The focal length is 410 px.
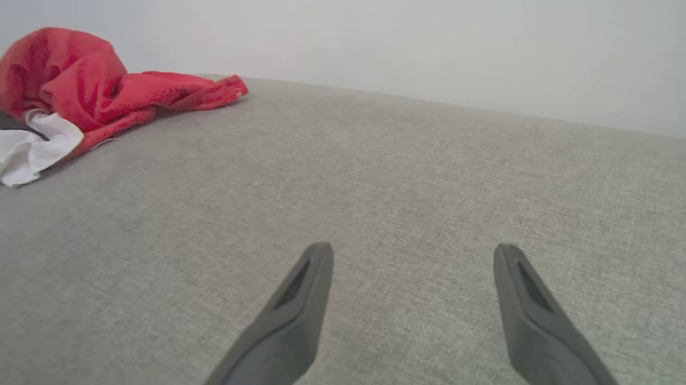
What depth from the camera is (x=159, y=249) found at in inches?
8.91

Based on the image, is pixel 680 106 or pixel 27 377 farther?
pixel 680 106

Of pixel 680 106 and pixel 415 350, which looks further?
pixel 680 106

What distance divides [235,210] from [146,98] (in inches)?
7.51

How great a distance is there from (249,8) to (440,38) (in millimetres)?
310

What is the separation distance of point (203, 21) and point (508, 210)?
0.674 meters

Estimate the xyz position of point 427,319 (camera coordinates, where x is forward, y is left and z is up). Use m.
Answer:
(0.154, -0.032, -0.048)

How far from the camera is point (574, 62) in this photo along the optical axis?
1.372 feet

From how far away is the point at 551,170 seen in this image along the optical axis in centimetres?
21.7

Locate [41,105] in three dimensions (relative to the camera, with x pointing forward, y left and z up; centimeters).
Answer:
(38.6, 25.5, 7.5)

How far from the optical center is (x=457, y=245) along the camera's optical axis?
0.182 meters

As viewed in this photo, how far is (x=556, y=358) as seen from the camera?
68 mm

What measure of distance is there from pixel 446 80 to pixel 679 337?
17.51 inches

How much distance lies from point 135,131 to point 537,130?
32.4cm

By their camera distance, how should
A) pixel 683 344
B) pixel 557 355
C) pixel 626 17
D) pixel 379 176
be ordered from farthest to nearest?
pixel 626 17 > pixel 379 176 > pixel 683 344 > pixel 557 355

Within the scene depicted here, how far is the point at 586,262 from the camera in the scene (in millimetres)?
158

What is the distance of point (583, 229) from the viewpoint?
0.174m

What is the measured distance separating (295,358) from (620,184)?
0.194 metres

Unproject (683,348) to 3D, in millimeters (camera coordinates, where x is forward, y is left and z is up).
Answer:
(121, -113, -53)

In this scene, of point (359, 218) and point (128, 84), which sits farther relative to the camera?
point (128, 84)

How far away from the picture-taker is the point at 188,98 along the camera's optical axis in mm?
384

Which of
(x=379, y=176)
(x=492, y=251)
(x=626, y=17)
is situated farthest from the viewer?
(x=626, y=17)

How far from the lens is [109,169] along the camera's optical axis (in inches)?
12.69
